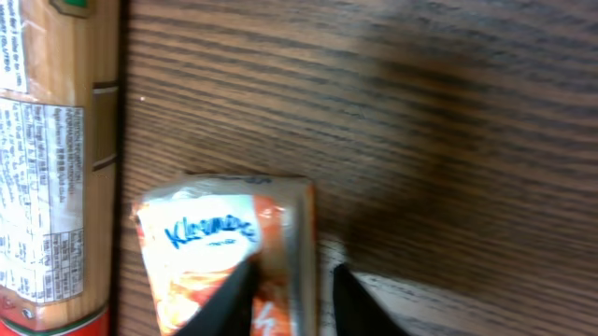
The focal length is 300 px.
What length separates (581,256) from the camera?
0.078 m

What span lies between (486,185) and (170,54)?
0.105 meters

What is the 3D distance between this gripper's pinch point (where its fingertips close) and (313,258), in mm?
10

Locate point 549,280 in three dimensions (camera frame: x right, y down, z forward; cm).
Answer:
(6.9, 3.1, 8.2)

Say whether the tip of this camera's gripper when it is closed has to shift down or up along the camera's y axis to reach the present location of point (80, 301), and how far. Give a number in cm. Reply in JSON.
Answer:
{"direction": "down", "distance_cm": 2.2}

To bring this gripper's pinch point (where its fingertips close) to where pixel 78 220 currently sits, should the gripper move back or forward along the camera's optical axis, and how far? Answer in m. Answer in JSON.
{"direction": "forward", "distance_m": 0.018}

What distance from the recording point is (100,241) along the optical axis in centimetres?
12.4

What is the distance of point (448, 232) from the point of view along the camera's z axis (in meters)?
0.087

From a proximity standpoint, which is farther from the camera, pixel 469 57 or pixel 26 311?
pixel 26 311

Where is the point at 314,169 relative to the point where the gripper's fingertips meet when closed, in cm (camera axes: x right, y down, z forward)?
(0.6, -3.4, 0.1)

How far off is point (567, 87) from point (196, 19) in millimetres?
101

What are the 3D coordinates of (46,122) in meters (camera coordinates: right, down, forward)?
(-0.077, -0.014, 0.093)

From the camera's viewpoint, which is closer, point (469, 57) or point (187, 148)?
point (469, 57)

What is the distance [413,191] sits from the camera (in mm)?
87

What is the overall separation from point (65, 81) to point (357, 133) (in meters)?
0.089

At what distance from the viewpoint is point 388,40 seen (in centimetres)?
7.9

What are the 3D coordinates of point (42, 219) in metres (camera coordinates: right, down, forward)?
(-0.089, 0.019, 0.106)

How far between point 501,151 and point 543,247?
0.029m

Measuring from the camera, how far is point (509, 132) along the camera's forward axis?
0.075m

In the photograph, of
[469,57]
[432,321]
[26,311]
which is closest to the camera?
[469,57]

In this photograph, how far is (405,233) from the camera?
0.301 ft

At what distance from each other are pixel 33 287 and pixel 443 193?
15.2 centimetres

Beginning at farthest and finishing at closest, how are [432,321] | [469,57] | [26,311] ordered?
[26,311], [432,321], [469,57]

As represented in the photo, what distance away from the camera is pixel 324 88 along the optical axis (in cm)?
8.8

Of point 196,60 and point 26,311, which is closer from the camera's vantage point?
point 196,60

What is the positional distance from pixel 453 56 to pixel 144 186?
0.384 feet

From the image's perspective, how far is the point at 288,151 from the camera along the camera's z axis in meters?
0.097
